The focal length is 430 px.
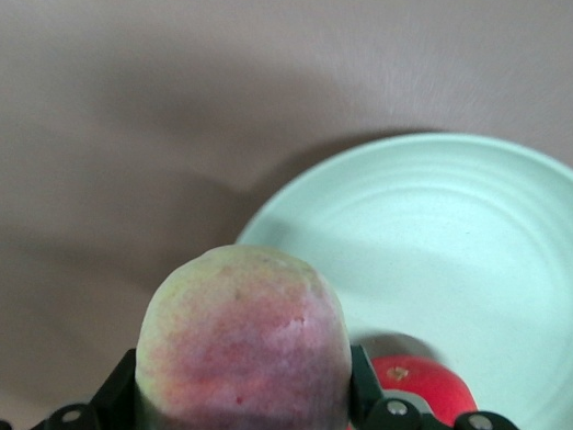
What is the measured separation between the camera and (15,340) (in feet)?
0.881

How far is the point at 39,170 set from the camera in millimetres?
237

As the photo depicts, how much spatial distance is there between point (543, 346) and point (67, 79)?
0.984 feet

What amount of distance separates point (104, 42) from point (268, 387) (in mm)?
193

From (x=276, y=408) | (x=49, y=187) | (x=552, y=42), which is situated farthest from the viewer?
(x=49, y=187)

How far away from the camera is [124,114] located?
0.740 ft

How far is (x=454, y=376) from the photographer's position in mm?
234

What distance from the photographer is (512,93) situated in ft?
0.687

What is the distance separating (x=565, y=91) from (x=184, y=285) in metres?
0.202

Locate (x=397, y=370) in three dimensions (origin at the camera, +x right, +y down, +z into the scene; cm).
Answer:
(6.0, 8.5, 23.3)

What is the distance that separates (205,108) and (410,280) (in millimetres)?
145

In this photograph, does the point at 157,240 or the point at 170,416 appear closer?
the point at 170,416

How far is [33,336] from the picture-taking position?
267mm

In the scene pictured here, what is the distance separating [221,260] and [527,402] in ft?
0.712

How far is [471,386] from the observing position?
0.250 metres

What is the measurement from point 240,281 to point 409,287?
0.461 feet

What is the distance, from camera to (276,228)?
0.736ft

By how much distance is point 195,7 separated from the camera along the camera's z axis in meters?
0.209

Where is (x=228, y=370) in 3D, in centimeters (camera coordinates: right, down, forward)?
(-1.6, 4.1, 11.3)

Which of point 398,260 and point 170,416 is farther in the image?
point 398,260

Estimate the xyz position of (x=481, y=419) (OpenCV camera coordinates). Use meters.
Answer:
(0.047, 0.050, 0.104)

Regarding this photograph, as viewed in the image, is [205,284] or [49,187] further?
[49,187]

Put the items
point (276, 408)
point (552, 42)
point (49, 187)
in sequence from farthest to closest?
point (49, 187)
point (552, 42)
point (276, 408)
